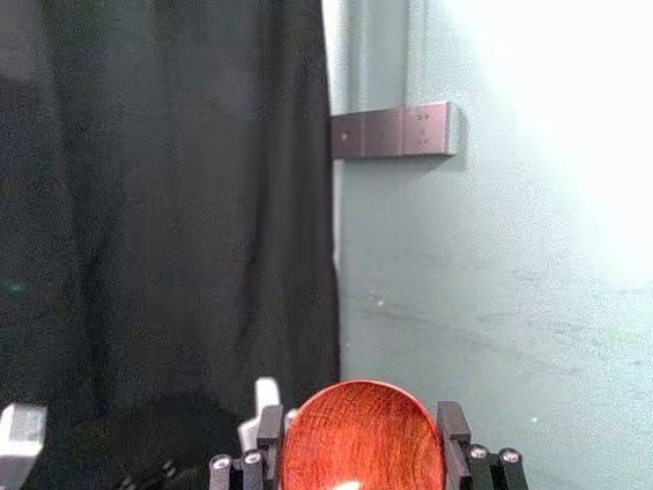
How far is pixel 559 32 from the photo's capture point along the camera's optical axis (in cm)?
65.9

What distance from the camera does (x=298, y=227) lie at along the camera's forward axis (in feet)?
3.114

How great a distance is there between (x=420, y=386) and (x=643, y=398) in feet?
1.222

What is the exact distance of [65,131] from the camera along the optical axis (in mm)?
700

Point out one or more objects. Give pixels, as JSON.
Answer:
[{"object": "bowl", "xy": [364, 453]}]

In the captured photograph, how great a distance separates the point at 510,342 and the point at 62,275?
29.21 inches

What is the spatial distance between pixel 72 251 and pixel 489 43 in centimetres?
74.9

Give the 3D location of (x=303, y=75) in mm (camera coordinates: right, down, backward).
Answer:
(-45, -332, -898)

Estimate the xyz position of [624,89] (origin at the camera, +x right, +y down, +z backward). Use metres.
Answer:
(0.406, -0.212, -0.614)

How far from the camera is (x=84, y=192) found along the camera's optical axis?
0.732 m

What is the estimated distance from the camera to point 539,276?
715 mm

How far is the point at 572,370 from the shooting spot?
694 mm

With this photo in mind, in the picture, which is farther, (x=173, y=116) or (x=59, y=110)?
(x=173, y=116)

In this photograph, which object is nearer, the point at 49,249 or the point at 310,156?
the point at 49,249

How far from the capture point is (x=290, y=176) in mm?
928

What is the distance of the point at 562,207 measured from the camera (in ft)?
2.237

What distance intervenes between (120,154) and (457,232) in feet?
1.934

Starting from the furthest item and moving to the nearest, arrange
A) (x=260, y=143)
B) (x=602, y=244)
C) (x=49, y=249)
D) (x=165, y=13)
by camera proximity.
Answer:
(x=260, y=143), (x=165, y=13), (x=49, y=249), (x=602, y=244)
